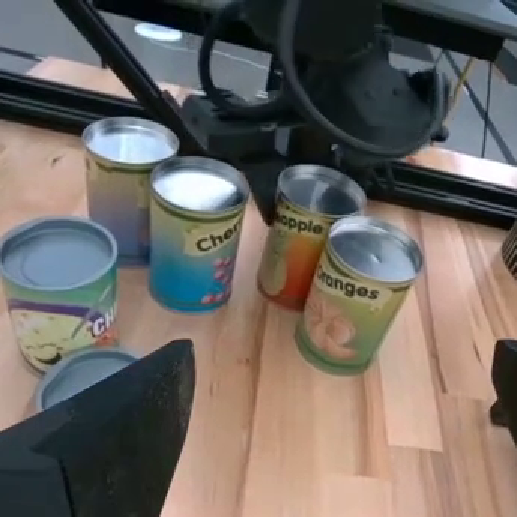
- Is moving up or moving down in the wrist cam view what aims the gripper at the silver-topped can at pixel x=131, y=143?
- Up.
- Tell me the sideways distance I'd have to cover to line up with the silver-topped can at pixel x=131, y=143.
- 13.9 centimeters to the left.
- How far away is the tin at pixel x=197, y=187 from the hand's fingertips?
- 25.7 centimeters.
